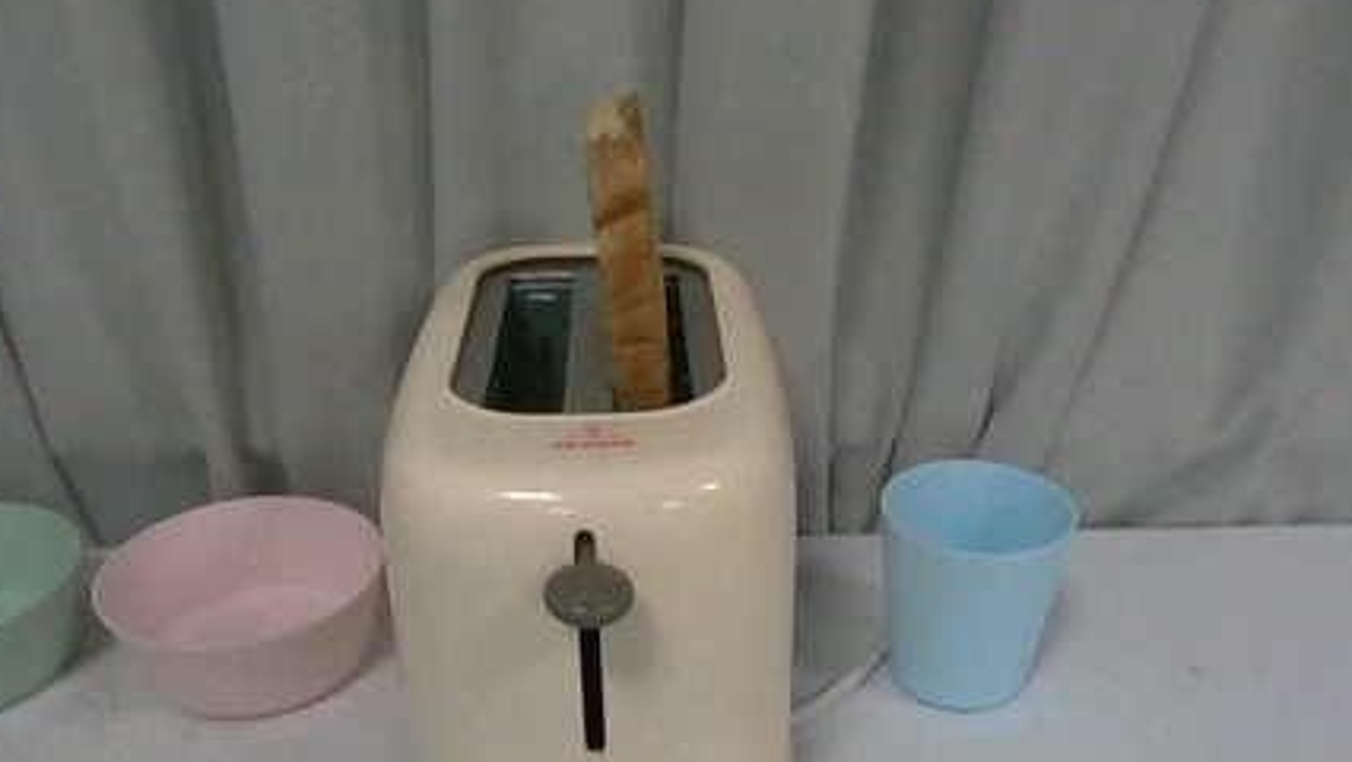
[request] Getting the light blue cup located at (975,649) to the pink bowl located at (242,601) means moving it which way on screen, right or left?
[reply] left
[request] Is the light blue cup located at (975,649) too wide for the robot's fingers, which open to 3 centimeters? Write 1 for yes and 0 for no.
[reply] 1
